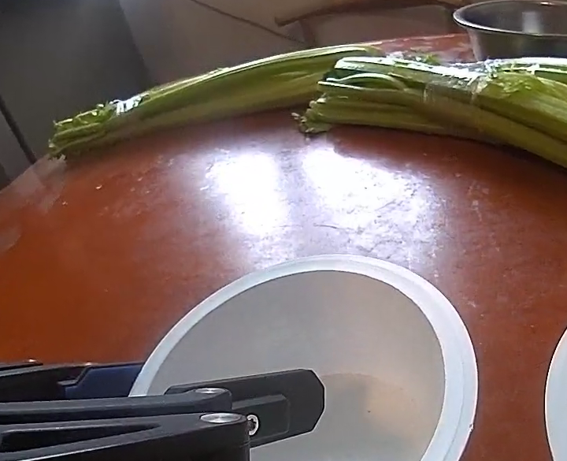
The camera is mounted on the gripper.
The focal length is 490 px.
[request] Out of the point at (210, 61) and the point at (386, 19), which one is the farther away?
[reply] point at (210, 61)
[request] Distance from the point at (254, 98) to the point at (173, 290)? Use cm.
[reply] 25.1
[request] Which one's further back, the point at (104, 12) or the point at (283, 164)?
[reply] point at (104, 12)
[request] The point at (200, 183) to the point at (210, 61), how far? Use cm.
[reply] 106.4
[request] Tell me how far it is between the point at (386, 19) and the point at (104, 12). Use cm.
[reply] 73.5
